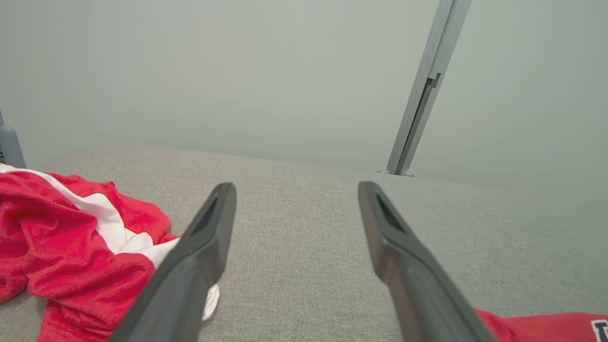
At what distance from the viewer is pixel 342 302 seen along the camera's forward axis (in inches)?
10.49

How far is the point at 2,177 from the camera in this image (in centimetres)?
22.6

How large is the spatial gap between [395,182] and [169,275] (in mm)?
452

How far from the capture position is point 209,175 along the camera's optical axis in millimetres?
425

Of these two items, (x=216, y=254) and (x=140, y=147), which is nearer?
(x=216, y=254)

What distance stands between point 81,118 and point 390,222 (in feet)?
2.817

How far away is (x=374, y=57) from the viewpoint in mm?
682

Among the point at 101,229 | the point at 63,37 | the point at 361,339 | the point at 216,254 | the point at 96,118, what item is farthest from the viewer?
the point at 96,118

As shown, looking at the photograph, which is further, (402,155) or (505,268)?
(402,155)

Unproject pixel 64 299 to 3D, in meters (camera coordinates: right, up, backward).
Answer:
(-0.162, -0.087, -0.211)

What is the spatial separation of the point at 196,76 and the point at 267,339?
0.605 m

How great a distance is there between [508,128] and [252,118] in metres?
0.650

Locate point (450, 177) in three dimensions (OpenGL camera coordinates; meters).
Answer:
(0.401, -0.020, -0.856)

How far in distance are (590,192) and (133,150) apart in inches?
46.00

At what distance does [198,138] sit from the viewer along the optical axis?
0.764 meters

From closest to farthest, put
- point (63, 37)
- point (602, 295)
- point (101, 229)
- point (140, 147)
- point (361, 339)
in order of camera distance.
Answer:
point (361, 339), point (101, 229), point (602, 295), point (140, 147), point (63, 37)

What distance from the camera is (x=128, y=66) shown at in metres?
0.669

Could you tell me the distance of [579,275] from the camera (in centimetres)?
34.0

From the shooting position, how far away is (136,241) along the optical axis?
259 millimetres

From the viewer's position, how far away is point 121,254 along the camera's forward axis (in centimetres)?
22.7

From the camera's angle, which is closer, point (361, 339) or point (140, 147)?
point (361, 339)

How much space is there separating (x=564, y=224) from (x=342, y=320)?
403 mm

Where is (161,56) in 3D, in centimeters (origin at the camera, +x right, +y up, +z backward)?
(-31.3, 25.0, -66.2)
